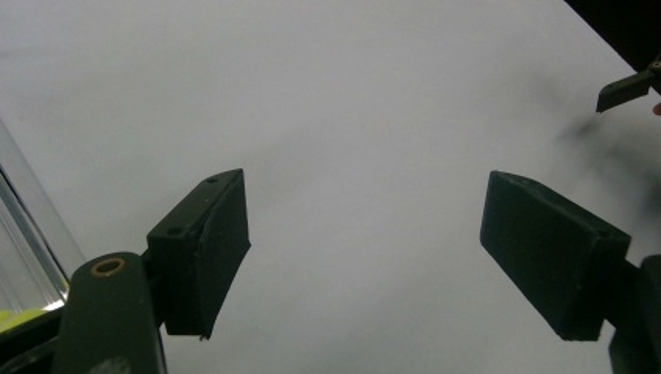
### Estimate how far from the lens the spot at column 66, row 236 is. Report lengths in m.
0.155 meters.

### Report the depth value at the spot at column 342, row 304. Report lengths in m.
0.186 meters.

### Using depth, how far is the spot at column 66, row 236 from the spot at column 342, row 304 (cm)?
13.9 centimeters.

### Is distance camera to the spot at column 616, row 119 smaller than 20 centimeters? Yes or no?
No.

